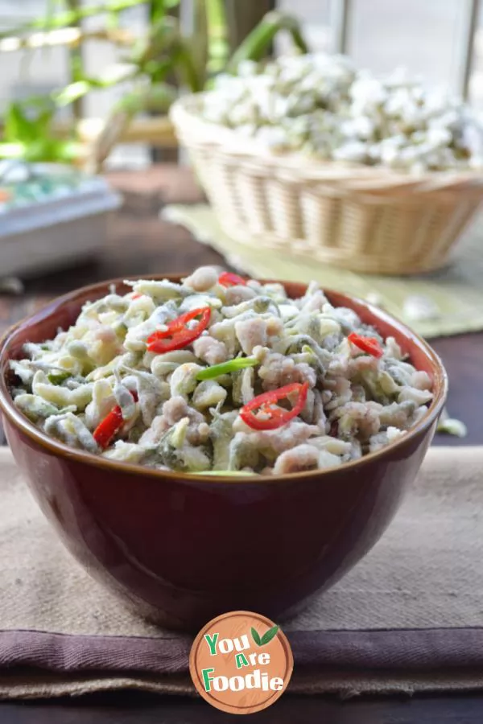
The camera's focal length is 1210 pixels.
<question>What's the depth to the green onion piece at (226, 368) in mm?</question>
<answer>Roughly 360mm.</answer>
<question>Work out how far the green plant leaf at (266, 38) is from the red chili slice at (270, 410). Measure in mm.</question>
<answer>Roughly 508mm.</answer>
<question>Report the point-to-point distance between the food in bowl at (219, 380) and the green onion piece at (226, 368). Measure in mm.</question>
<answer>Roughly 7mm.</answer>
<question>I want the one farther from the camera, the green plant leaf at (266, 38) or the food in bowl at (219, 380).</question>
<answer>The green plant leaf.</answer>
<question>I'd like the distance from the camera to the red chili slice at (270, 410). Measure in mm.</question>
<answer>Roughly 350mm.</answer>
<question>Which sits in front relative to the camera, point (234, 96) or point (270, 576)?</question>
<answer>Point (270, 576).</answer>
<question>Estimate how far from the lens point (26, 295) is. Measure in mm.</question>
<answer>Roughly 625mm.</answer>
